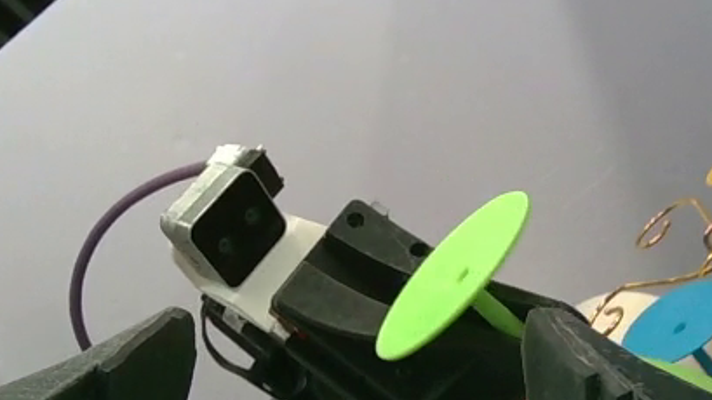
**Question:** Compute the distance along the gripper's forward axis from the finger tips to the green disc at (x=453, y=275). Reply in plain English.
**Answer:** Along the tool axis, the green disc at (x=453, y=275) sits beyond the tool tip by 5.2 centimeters.

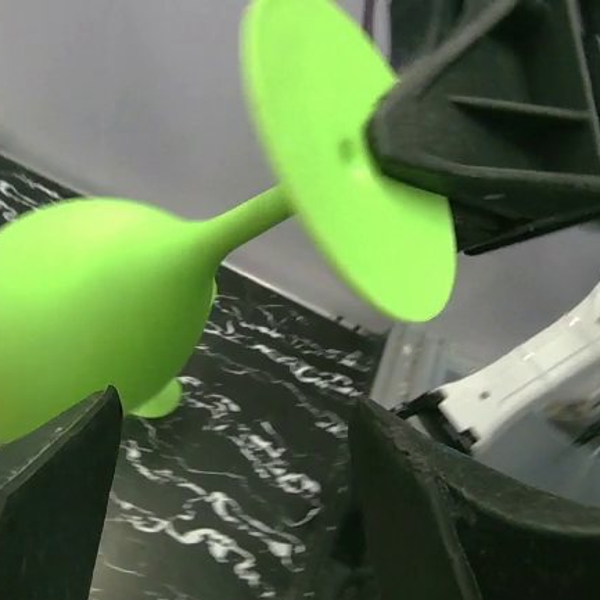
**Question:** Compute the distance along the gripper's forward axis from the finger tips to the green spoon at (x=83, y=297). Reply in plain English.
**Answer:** Along the tool axis, the green spoon at (x=83, y=297) sits beyond the tool tip by 3.0 centimeters.

